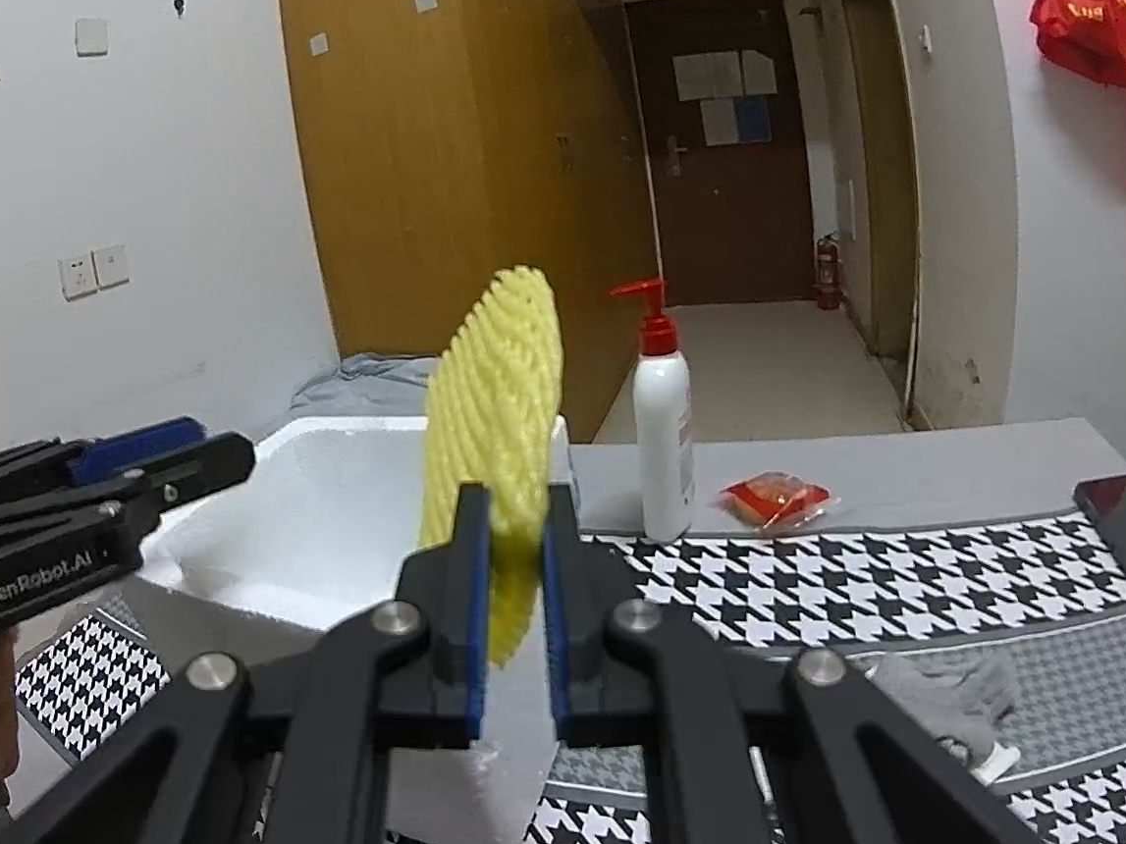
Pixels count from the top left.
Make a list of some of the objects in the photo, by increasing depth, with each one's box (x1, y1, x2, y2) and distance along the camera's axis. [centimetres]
- white pump bottle: [611, 278, 695, 542], 41.0 cm
- red snack packet: [721, 472, 836, 536], 42.3 cm
- white wall socket: [59, 252, 98, 301], 99.6 cm
- white wall socket: [92, 244, 130, 290], 107.2 cm
- gray cloth: [288, 353, 439, 418], 163.4 cm
- red fire extinguisher: [816, 235, 842, 310], 329.3 cm

